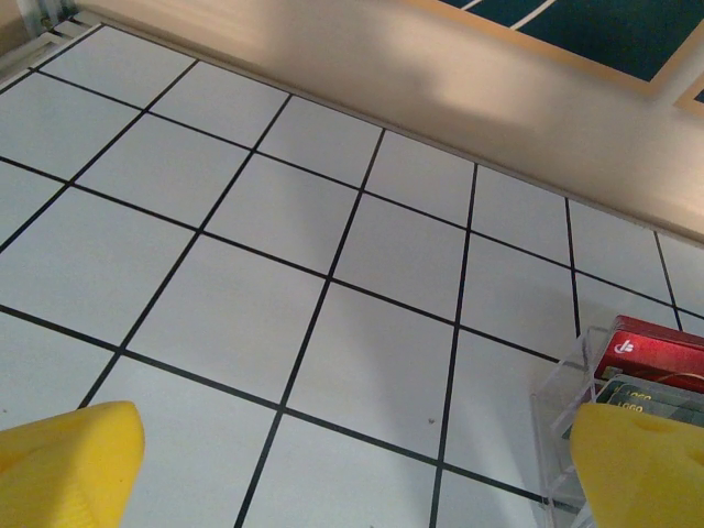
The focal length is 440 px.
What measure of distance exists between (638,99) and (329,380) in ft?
1.237

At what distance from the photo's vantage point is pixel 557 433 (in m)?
0.267

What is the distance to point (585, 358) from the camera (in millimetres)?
269

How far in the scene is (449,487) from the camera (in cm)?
25.0

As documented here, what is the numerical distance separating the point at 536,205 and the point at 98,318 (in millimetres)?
383

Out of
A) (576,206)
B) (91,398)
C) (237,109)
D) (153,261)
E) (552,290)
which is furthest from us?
(576,206)

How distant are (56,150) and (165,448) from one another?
0.243 metres

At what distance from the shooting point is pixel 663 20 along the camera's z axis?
13.75 inches

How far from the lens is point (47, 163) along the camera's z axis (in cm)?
31.6

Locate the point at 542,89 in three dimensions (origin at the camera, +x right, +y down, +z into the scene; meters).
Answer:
(0.183, -0.167, 0.409)

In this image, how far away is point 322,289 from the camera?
0.309 meters

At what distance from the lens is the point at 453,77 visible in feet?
1.382

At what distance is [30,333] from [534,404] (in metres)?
0.316

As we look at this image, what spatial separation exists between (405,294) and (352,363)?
72mm

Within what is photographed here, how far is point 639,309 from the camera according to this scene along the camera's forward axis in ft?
1.224

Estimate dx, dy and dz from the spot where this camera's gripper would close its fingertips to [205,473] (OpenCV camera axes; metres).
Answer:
(-0.077, 0.074, 0.131)

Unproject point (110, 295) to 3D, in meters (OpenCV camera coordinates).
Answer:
(-0.149, 0.018, 0.269)

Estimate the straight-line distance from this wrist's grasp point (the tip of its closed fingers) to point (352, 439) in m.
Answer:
0.173

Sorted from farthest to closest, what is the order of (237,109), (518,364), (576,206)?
(576,206) > (237,109) > (518,364)

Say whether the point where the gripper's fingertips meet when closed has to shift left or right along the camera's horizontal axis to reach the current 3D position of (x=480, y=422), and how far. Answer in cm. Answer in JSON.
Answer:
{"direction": "right", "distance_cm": 8.2}

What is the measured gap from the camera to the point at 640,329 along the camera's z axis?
9.97 inches

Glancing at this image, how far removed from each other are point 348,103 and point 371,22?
0.279ft

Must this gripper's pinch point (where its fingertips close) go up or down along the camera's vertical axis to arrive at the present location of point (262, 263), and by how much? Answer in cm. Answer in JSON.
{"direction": "up", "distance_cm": 3.6}

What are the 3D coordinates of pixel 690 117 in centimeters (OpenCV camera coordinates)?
(31.2, -13.7, 39.5)

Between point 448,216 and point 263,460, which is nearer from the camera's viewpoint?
point 263,460

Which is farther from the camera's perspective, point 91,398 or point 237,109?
point 237,109

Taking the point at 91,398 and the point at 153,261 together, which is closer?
the point at 91,398
